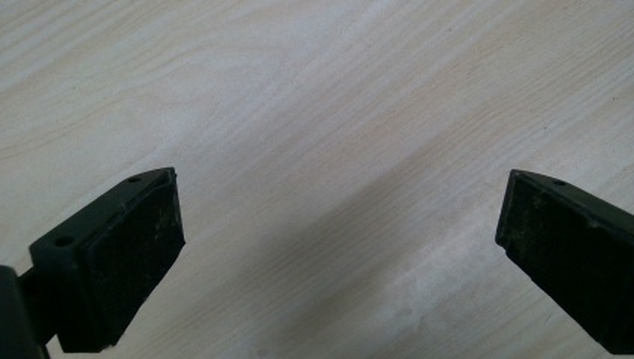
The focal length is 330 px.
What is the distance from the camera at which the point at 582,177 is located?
0.461 ft

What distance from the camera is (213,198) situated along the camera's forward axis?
0.456 ft

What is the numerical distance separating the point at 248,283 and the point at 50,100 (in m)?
0.119

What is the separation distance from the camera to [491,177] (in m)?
0.140

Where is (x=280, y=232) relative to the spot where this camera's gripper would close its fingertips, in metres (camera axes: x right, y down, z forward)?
(-0.025, 0.020, 0.026)

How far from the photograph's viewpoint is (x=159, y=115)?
0.466 ft

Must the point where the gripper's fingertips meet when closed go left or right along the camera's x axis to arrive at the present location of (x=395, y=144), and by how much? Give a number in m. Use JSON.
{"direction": "right", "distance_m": 0.024}

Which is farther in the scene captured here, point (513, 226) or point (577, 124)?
point (577, 124)

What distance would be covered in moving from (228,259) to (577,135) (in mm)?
162

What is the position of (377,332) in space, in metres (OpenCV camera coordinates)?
(0.025, 0.063, 0.134)

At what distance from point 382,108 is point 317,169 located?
0.129 feet

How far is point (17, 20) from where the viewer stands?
146 mm

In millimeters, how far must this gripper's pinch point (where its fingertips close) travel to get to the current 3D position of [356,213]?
30

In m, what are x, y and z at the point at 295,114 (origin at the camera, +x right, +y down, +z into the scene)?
(-0.010, -0.029, 0.143)

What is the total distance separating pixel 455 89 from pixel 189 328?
0.505ft

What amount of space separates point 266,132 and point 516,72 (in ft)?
0.377

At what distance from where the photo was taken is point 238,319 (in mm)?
134

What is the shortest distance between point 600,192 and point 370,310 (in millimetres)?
112

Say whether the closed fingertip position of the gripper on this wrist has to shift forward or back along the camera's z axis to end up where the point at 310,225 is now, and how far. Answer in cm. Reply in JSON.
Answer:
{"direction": "forward", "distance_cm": 2.6}

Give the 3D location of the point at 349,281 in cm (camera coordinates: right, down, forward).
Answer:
(1.3, 4.3, 13.6)

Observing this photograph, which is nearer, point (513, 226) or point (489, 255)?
point (513, 226)

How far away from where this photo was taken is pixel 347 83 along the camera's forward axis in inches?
5.67

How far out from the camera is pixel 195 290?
0.444 ft

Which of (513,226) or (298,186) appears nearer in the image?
(513,226)

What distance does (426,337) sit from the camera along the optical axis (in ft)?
0.439
